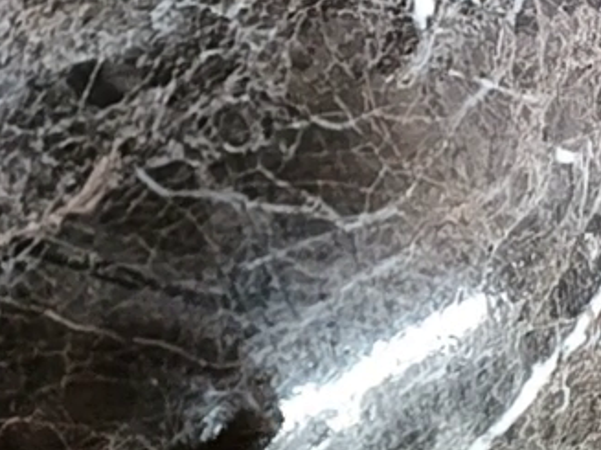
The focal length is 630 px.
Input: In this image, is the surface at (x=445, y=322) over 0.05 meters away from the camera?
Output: yes
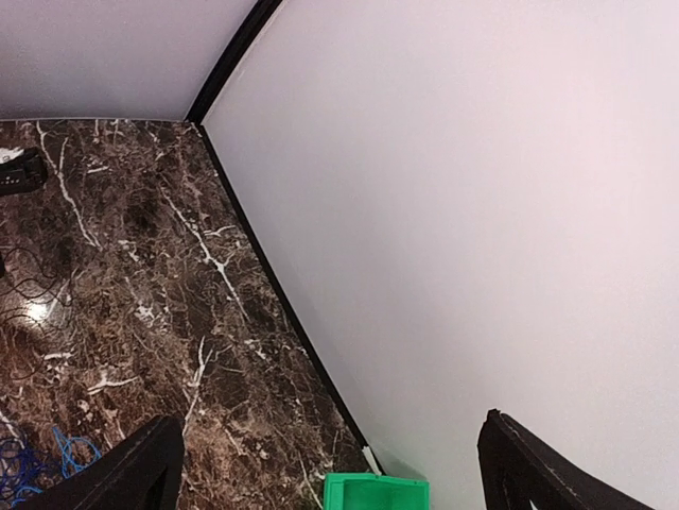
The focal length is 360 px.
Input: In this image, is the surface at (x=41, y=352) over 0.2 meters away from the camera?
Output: yes
